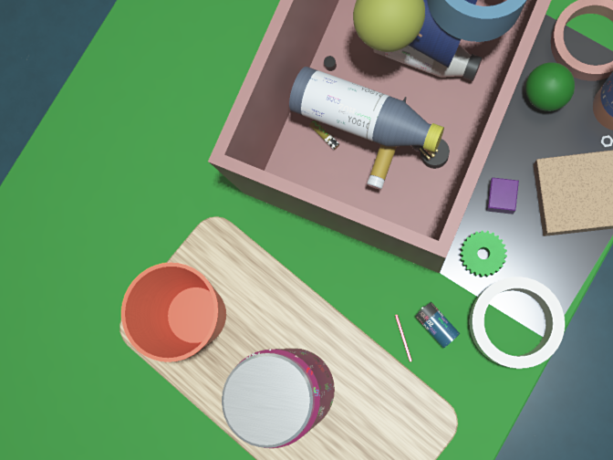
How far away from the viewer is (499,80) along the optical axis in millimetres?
930

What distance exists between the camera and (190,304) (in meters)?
0.68

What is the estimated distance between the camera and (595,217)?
86.3cm

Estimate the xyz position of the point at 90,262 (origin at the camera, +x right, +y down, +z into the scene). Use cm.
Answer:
(-26.8, 4.0, 97.0)

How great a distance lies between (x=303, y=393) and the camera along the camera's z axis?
530 mm

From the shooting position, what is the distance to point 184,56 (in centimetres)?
99.3

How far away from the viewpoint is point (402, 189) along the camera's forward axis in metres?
0.93

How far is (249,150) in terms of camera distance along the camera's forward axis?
863 mm

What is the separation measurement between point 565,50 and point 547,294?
29.5 centimetres

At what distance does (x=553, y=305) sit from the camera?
0.84m

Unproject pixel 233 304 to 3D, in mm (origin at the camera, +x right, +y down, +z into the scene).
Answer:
(-65, 65, 680)

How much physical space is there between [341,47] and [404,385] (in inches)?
18.91

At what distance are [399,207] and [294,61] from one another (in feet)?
0.70

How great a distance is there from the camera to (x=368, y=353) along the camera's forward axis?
65.7 centimetres

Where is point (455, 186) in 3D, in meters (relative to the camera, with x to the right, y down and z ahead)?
(0.180, -0.052, 0.918)

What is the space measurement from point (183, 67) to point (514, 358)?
1.786 ft

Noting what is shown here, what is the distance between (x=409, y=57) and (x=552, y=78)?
0.17 m

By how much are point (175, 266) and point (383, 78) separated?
0.45m
